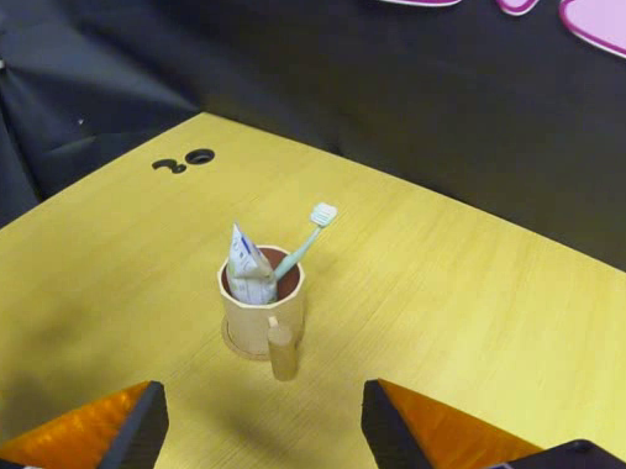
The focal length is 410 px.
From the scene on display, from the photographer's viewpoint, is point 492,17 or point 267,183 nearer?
point 492,17

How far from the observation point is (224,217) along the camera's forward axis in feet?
1.601

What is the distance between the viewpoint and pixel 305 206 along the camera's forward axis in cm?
49.5

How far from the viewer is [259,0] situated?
1.261ft

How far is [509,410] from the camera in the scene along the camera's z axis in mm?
288

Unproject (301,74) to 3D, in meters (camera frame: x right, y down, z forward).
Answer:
(-0.009, -0.226, 0.462)

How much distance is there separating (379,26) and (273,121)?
25.4 cm

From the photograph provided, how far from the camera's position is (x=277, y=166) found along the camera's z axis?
1.840 feet

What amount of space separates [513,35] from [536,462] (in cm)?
35.6

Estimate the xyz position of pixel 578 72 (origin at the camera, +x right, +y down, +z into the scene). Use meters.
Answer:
(0.245, -0.156, 0.269)

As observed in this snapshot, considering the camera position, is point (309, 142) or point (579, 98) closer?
point (579, 98)

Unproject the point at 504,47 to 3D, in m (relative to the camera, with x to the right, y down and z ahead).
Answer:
(0.181, -0.187, 0.295)

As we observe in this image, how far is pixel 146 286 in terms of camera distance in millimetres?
408

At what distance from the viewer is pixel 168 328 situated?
0.368m

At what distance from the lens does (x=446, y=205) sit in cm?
48.3

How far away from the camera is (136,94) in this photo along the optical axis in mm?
591

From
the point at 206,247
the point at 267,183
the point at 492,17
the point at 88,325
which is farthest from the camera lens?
the point at 267,183

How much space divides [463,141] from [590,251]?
223 millimetres

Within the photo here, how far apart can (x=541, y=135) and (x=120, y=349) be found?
0.487 m

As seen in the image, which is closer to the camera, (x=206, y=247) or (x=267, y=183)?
(x=206, y=247)

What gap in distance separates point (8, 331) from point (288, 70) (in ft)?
1.650

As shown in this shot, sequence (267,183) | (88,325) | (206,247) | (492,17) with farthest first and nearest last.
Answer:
(267,183) > (206,247) > (88,325) > (492,17)

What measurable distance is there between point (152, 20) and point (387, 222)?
472 millimetres
